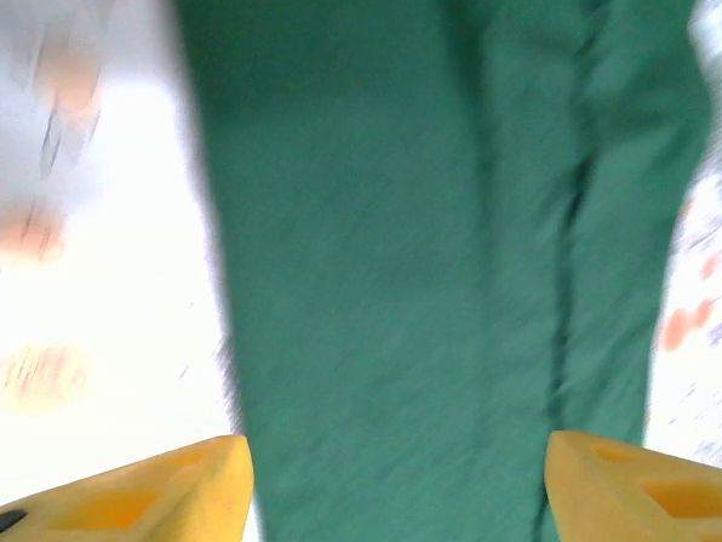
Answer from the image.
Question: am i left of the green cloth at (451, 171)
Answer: Yes

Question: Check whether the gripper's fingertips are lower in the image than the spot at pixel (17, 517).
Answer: No

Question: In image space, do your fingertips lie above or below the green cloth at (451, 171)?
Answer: Below

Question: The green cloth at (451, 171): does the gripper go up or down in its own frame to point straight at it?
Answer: Up

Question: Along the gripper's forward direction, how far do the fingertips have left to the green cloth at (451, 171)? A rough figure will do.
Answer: ~12 centimetres

